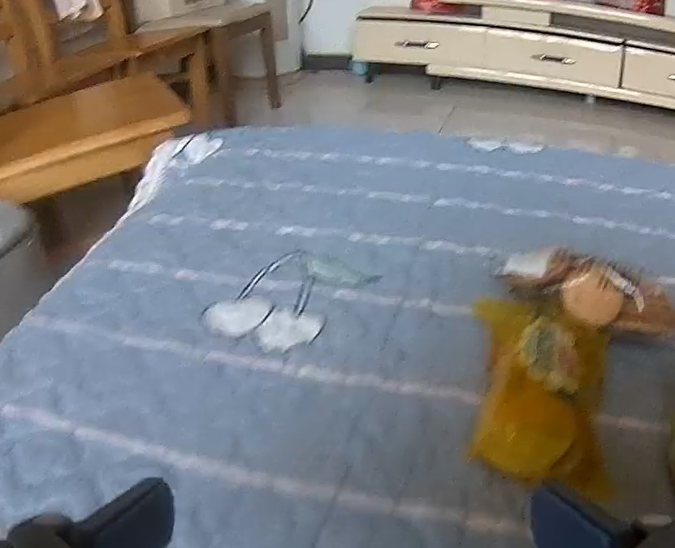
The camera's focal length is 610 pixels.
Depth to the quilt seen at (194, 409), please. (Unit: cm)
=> 26.2cm
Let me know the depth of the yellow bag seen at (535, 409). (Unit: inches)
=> 8.1in
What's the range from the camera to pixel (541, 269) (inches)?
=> 11.1in
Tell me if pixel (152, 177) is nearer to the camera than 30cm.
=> no
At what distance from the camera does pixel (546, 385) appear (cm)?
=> 21.3cm
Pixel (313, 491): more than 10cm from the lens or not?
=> yes
